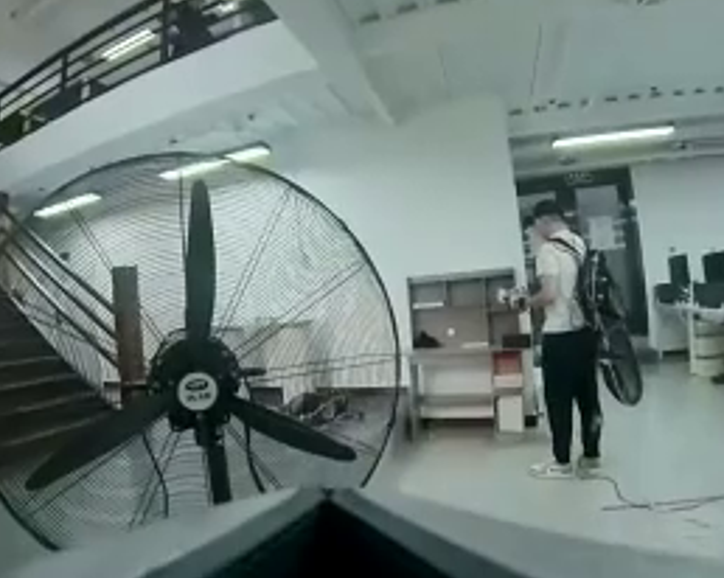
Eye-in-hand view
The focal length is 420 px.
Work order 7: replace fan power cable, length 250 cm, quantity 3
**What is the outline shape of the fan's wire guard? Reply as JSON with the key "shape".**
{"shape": "round"}

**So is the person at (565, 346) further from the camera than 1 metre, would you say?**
Yes

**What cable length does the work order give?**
The work order gives a cable length of 250 cm.

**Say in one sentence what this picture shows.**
A person in a light top and dark trousers stands by a shelving unit in a white indoor space, with a big three-bladed fan on the left near some stairs.

